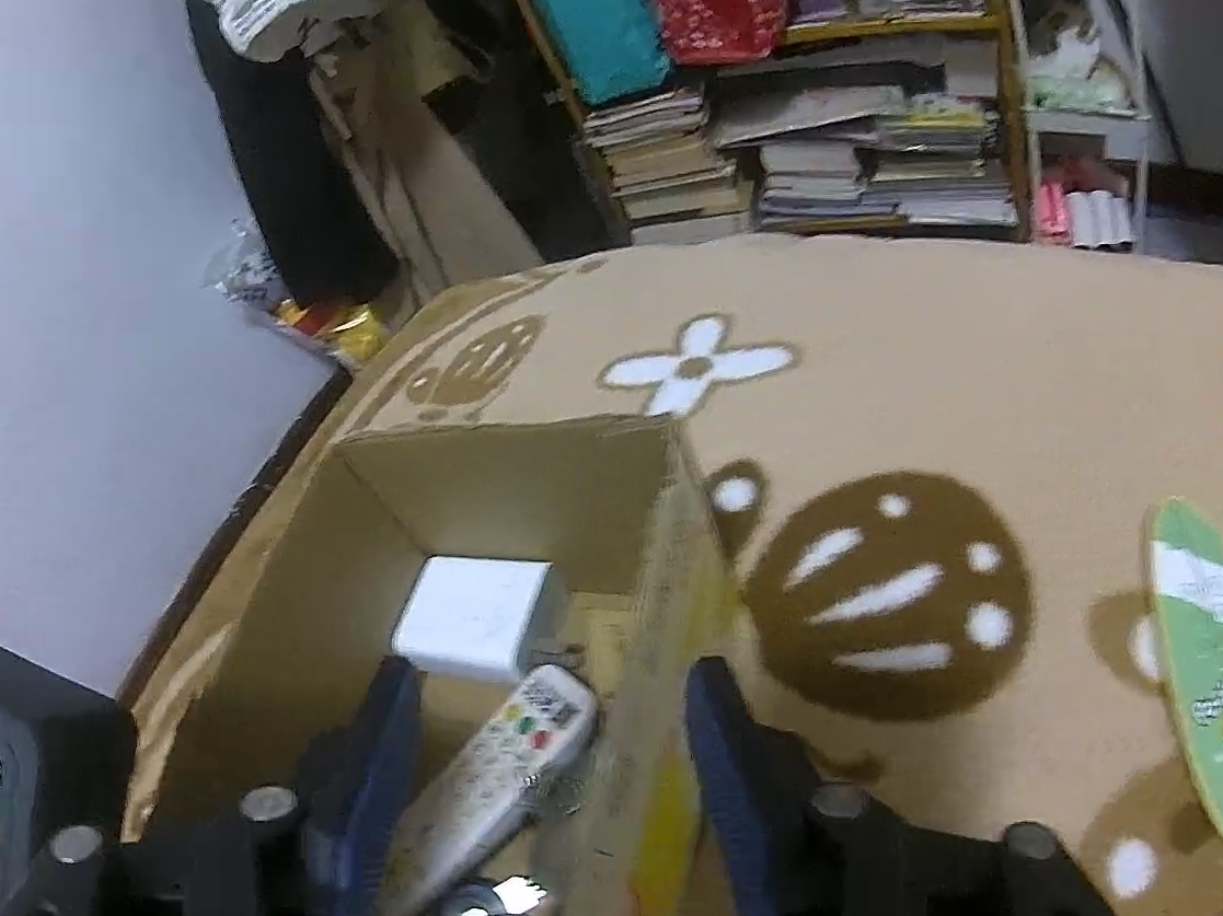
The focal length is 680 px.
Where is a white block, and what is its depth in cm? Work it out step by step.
Pixel: (472, 610)
Edge pixels: (467, 679), (484, 558)
Apparent span = √((484 - 467)² + (679 - 558)²) = 122 px
Physical span ≈ 5.4 cm
Depth = focal length · physical span / apparent span = 680 · 5.4 / 122 = 30.1 cm
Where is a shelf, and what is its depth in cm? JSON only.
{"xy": [774, 101], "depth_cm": 87.9}
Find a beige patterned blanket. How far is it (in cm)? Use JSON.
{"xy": [991, 386], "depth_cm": 28.0}
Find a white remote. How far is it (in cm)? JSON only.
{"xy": [509, 779], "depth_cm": 22.8}
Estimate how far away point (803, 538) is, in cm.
27.4
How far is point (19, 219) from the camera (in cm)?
76.6
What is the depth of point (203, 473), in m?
1.14
